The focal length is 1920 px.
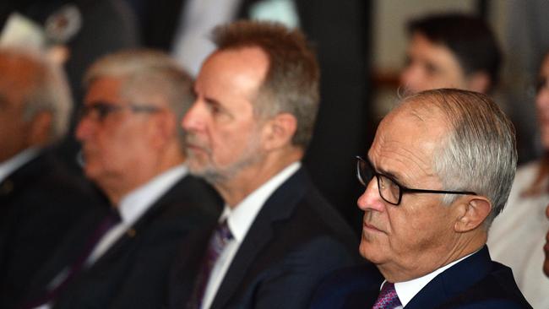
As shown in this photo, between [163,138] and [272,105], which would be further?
[163,138]

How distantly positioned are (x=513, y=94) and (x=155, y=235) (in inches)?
80.9

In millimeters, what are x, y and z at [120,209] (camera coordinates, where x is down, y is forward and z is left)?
(188, 6527, 524)

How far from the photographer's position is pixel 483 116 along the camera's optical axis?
3.64 m

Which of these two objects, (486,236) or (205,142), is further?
(205,142)

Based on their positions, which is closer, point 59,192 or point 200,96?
point 200,96

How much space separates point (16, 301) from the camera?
690 cm

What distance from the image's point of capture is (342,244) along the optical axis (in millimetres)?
4676

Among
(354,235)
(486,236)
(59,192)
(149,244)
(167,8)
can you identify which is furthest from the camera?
(167,8)

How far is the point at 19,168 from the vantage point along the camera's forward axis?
7.37m

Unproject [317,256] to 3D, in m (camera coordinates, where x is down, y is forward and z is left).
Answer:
(0.24, 4.62, -0.10)

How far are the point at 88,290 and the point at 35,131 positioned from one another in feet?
6.73

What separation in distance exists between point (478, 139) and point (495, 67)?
12.1 ft

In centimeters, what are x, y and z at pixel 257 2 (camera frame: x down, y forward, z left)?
(-69, 874, 8)

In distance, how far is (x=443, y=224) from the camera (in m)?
3.71

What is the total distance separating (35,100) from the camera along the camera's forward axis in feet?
25.2

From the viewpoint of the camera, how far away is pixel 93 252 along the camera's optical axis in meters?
6.51

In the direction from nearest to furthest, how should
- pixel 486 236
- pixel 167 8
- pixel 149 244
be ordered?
pixel 486 236
pixel 149 244
pixel 167 8

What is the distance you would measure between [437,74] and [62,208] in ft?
4.93

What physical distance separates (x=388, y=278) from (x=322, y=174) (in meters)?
4.73

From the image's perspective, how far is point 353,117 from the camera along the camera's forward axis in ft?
28.1

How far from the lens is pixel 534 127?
7.05 metres

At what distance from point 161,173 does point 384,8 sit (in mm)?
5721
